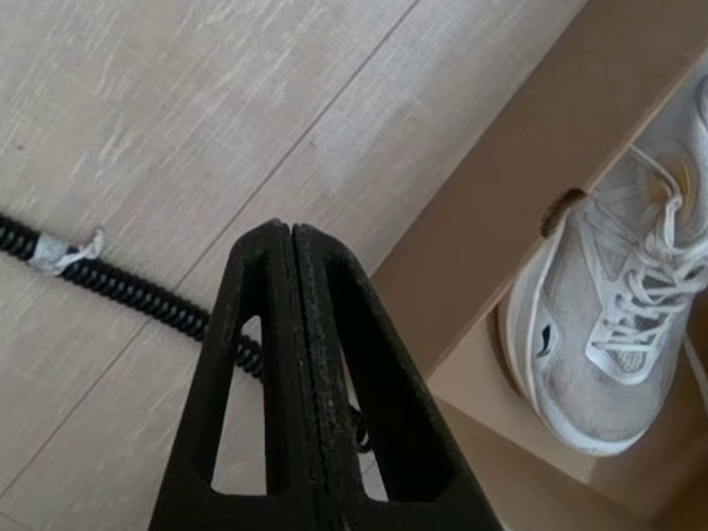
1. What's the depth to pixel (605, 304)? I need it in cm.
52.2cm
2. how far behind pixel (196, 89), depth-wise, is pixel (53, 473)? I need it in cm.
7.7cm
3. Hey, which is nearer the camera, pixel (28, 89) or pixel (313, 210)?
pixel (28, 89)
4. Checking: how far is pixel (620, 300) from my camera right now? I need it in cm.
51.9cm
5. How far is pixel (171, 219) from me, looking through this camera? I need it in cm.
49.8cm
